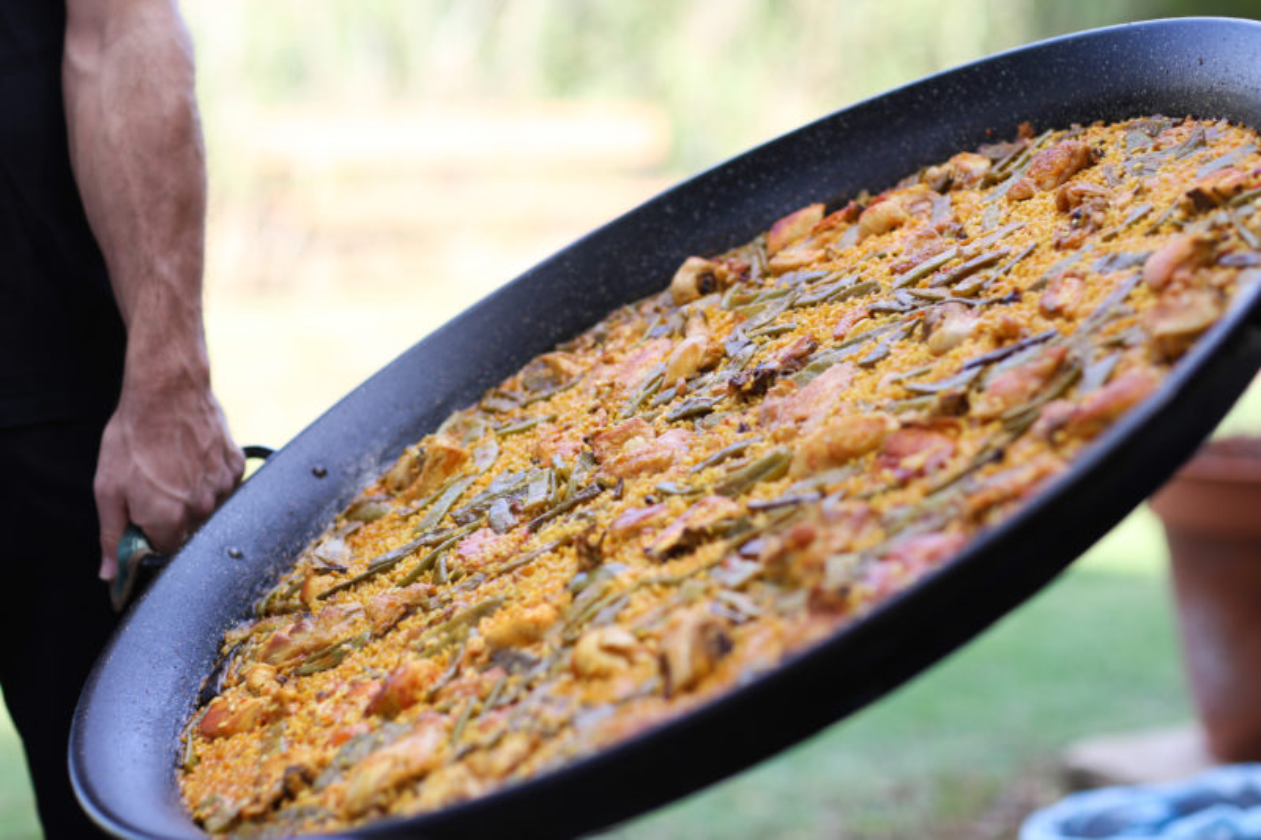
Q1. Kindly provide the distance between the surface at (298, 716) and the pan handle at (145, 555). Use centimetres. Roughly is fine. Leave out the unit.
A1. 17

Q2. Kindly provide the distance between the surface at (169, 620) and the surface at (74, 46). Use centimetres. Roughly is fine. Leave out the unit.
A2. 32

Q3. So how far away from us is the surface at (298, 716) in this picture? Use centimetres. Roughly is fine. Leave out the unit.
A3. 85

